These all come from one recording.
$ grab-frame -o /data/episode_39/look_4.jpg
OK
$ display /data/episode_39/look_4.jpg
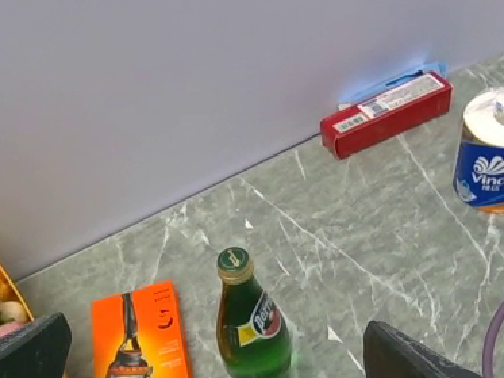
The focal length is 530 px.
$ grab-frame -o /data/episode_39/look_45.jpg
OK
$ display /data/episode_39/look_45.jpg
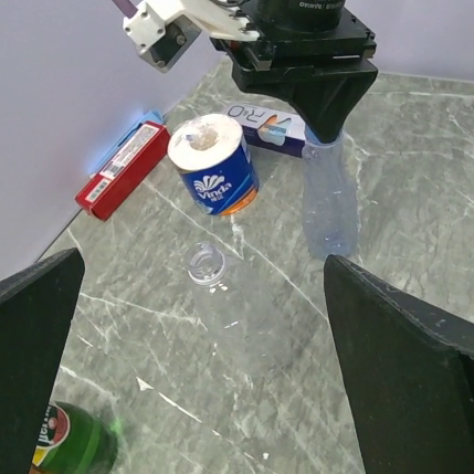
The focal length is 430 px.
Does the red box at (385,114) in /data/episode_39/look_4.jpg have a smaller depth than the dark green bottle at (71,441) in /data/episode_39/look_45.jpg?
no
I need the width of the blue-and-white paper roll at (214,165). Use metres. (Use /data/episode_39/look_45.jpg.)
0.096m
